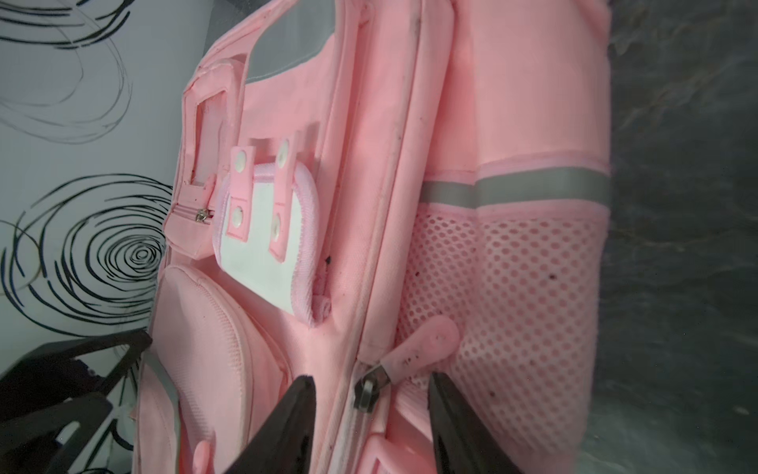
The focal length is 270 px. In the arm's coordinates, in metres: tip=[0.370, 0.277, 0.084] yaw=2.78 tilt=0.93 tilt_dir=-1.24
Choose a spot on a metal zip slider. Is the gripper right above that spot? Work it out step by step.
Metal zip slider: pixel (366, 389)
Spot straight below the gripper: (376, 382)
Error right in the picture ≈ -0.003 m
Error up in the picture ≈ -0.002 m
Picture right, in the arm's axes = (cos(yaw), sin(yaw)) = (cos(2.78), sin(2.78)) = (-0.935, 0.354)
Picture up, in the arm's axes = (-sin(yaw), cos(yaw)) = (-0.354, -0.935)
Move = error right · picture right + error up · picture up = -0.003 · (-0.935, 0.354) + (-0.002) · (-0.354, -0.935) = (0.004, 0.001) m
Goal = tip + move = (0.370, 0.277) + (0.004, 0.001) = (0.374, 0.278) m
Distance to move = √(0.004² + 0.001²) = 0.004 m
Lined up (within 0.02 m)? 0.004 < 0.02, so yes
